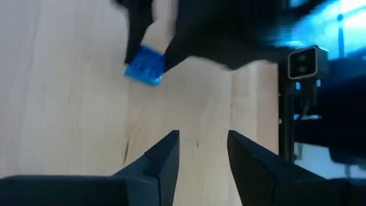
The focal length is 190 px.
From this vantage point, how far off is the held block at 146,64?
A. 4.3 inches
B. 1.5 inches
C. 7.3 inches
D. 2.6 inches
C.

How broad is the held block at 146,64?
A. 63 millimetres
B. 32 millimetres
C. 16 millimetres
B.

